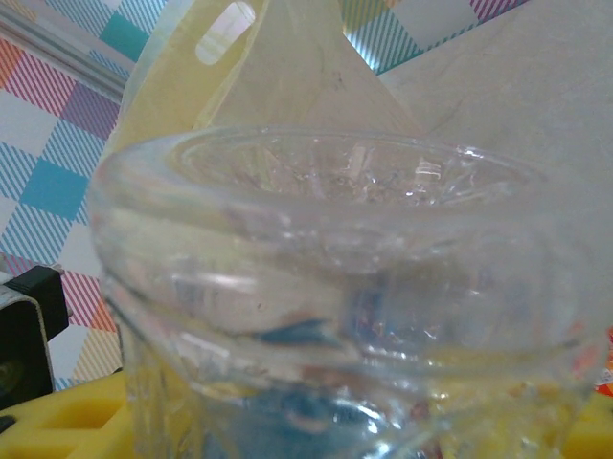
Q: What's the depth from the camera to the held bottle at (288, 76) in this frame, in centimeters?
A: Looking through the camera, the held bottle at (288, 76) is about 23.8 centimeters away.
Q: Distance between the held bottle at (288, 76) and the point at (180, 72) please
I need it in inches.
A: The distance of the held bottle at (288, 76) from the point at (180, 72) is about 9.4 inches.
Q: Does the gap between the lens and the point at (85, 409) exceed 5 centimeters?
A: Yes.
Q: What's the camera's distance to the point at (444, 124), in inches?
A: The distance from the camera to the point at (444, 124) is 18.9 inches.
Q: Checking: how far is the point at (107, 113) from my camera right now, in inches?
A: From the lens, the point at (107, 113) is about 29.5 inches away.
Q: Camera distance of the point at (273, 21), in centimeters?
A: From the lens, the point at (273, 21) is about 22.7 centimeters away.
